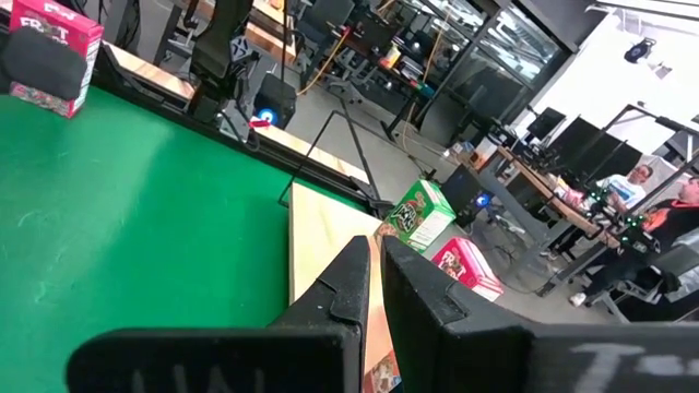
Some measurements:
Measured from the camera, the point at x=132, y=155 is 18.6 inches away.
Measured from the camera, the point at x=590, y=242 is 128.0 inches away.
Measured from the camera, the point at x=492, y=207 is 147.1 inches away.
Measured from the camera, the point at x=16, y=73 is 8.2 inches away.
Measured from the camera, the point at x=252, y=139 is 26.3 inches away.
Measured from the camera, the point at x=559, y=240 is 127.0 inches away.
